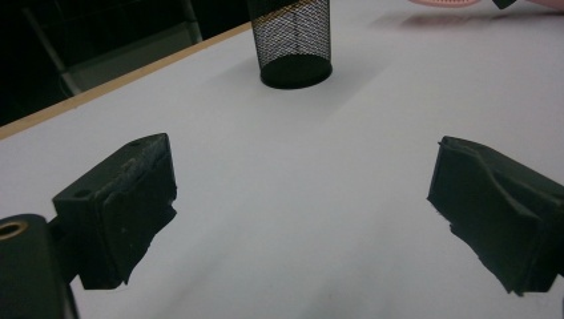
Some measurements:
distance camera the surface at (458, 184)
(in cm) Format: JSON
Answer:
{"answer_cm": 8.2}
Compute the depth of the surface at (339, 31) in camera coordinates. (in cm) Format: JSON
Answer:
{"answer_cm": 43.6}
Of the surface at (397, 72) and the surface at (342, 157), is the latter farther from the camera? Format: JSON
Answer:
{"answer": false}
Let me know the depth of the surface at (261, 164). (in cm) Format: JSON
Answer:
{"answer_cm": 22.1}
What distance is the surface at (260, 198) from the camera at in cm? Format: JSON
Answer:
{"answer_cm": 19.3}
